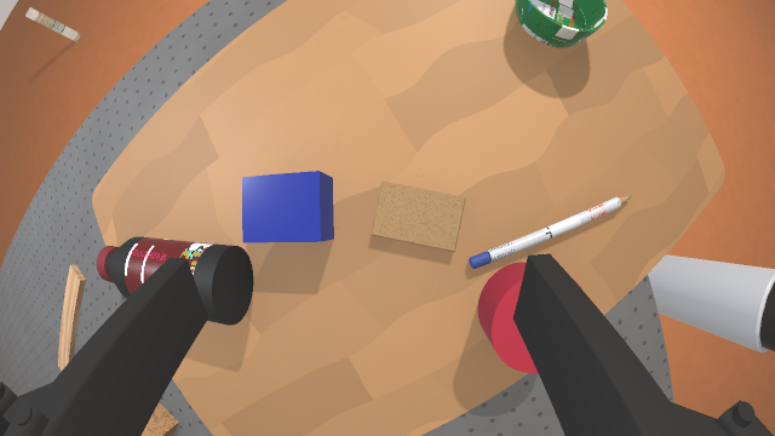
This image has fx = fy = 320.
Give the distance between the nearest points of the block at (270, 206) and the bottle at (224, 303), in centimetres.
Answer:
around 0.9 centimetres
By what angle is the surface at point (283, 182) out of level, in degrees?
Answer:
around 0°
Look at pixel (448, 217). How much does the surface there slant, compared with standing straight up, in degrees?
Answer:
around 90°
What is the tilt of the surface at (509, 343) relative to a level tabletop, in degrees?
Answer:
around 0°
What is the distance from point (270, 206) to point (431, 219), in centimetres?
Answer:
around 9.5 centimetres
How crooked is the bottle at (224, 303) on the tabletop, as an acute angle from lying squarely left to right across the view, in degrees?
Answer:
around 2°
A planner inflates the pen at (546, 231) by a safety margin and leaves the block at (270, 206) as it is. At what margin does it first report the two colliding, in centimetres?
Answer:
around 8.5 centimetres
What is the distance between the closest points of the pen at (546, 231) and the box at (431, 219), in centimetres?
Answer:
around 1.0 centimetres
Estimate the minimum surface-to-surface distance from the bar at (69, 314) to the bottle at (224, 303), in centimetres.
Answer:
around 9.2 centimetres
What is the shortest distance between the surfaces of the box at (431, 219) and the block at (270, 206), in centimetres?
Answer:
around 2.5 centimetres
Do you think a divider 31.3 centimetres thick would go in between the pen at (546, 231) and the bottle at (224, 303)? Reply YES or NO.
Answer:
NO
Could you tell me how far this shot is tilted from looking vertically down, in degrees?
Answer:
around 5°
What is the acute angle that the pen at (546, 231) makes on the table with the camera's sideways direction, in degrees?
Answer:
around 20°
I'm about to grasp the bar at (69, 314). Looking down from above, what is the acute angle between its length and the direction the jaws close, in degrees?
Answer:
around 56°
